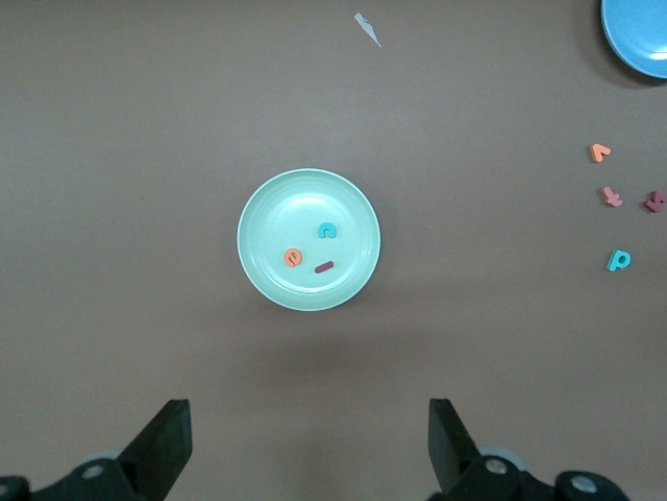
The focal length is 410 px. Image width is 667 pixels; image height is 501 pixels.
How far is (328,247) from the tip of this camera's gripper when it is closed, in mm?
417

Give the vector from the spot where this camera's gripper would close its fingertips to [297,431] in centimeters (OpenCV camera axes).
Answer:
(-5.0, 20.9, 45.5)

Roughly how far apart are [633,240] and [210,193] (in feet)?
2.01

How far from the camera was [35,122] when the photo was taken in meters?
0.56

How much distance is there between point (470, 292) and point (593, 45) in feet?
1.23

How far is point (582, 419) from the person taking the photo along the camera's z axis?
0.61m

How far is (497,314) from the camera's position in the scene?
0.59 metres

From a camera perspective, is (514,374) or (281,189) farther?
(514,374)

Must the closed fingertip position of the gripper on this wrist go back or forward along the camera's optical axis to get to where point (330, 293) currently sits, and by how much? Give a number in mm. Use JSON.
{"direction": "forward", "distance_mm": 410}

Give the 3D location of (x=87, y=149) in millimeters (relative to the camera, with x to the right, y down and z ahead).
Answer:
(-352, -148, 565)

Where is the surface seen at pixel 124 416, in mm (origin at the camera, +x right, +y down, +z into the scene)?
(-327, 249, 618)

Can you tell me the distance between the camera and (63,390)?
0.61 meters

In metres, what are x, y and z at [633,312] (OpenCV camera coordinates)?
(0.439, 0.085, 0.592)

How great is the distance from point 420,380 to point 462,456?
1.703ft

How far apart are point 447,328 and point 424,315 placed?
0.130 feet

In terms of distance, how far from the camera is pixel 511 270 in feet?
1.92

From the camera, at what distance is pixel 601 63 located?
0.55 metres

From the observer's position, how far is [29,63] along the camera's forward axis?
55.0 cm

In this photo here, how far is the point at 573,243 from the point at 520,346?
0.17m

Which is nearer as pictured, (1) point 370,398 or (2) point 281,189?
(2) point 281,189

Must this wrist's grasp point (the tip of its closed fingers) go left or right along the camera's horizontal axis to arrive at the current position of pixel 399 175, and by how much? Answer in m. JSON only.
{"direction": "right", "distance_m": 0.099}

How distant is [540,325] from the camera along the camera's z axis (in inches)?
23.45

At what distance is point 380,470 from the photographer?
62.7 centimetres

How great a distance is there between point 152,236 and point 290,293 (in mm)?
216

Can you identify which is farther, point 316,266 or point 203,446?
point 203,446
